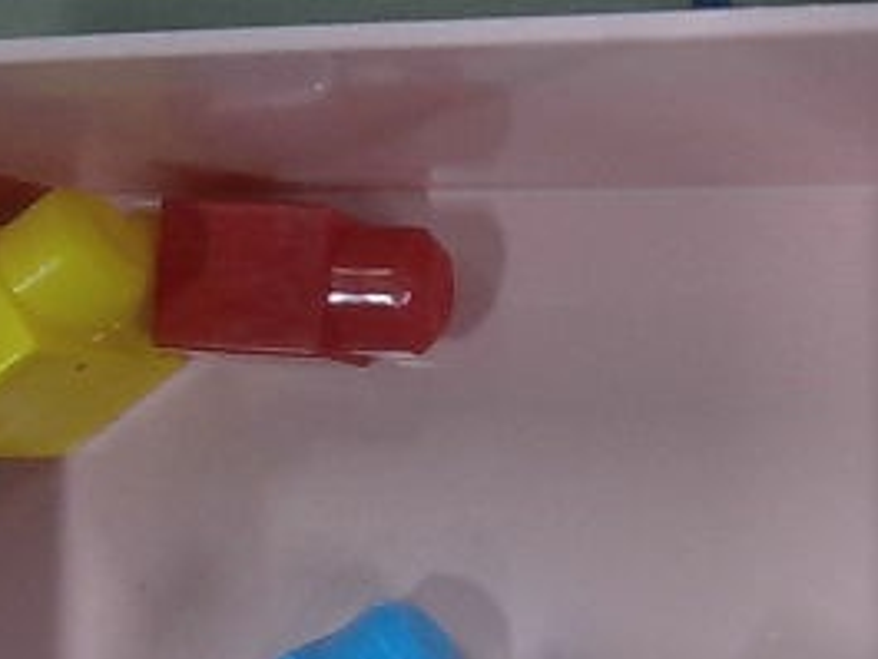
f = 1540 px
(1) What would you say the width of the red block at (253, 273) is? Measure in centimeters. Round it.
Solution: roughly 3 centimeters
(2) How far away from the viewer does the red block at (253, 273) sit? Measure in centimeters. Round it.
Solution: Maybe 31 centimeters.
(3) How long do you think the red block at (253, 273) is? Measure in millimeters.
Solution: I'd say 61 millimeters.
